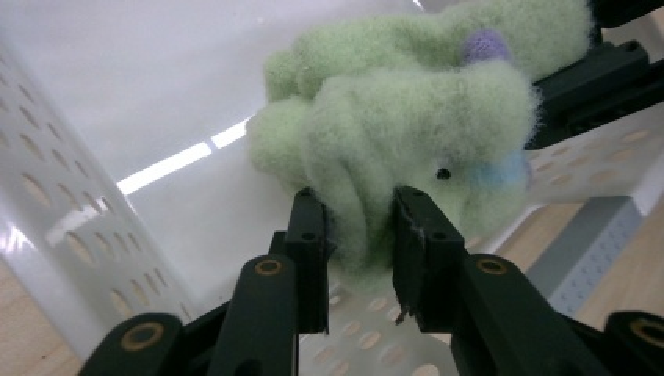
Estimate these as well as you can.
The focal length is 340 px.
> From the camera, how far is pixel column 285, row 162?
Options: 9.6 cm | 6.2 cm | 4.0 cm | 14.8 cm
9.6 cm
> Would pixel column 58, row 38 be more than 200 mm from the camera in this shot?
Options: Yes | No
No
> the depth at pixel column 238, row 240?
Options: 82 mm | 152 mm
152 mm
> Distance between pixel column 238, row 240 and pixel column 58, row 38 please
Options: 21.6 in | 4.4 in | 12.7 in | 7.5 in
4.4 in
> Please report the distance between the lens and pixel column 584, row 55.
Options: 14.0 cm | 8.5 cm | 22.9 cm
8.5 cm
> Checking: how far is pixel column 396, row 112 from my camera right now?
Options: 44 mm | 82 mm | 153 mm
82 mm
